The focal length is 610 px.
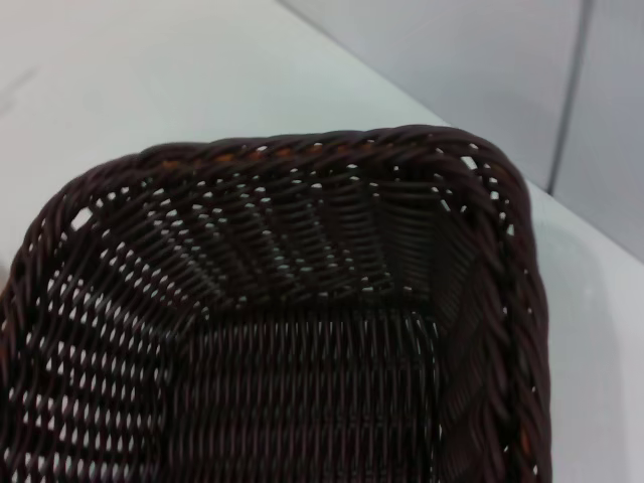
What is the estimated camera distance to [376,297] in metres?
0.36

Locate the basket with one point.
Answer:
[283,333]
